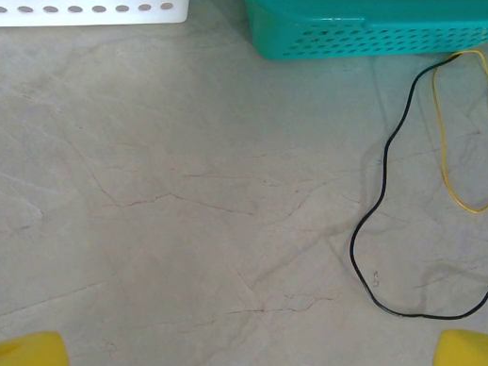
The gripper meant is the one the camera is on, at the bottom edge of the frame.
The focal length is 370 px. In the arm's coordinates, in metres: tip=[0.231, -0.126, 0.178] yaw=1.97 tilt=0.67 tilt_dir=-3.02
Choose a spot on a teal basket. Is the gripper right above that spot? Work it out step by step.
Teal basket: at (297, 23)
Spot straight below the gripper: (196, 308)
Gap right in the picture ≈ 0.037 m
Gap up in the picture ≈ 0.140 m
Picture right, in the arm's axes = (cos(yaw), sin(yaw)) = (cos(1.97), sin(1.97)) = (-0.389, 0.921)
Picture up, in the arm's axes = (-sin(yaw), cos(yaw)) = (-0.921, -0.389)
Move = gap right · picture right + gap up · picture up = 0.037 · (-0.389, 0.921) + 0.140 · (-0.921, -0.389) = (-0.143, -0.020) m
New position = tip + move = (0.231, -0.126) + (-0.143, -0.020) = (0.088, -0.146) m
Length of the move = √((-0.143)² + (-0.020)²) = 0.144 m
Lined up (within 0.02 m)? 0.144 ≥ 0.02, so no
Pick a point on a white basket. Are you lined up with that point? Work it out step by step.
White basket: at (43, 4)
Spot straight below the gripper: (196, 308)
Gap right in the picture ≈ -0.101 m
Gap up in the picture ≈ 0.186 m
Picture right, in the arm's axes = (cos(yaw), sin(yaw)) = (cos(1.97), sin(1.97)) = (-0.389, 0.921)
Picture up, in the arm's axes = (-sin(yaw), cos(yaw)) = (-0.921, -0.389)
Move = gap right · picture right + gap up · picture up = -0.101 · (-0.389, 0.921) + 0.186 · (-0.921, -0.389) = (-0.132, -0.165) m
New position = tip + move = (0.231, -0.126) + (-0.132, -0.165) = (0.099, -0.291) m
Length of the move = √((-0.132)² + (-0.165)²) = 0.211 m
Lined up (within 0.02 m)? 0.211 ≥ 0.02, so no
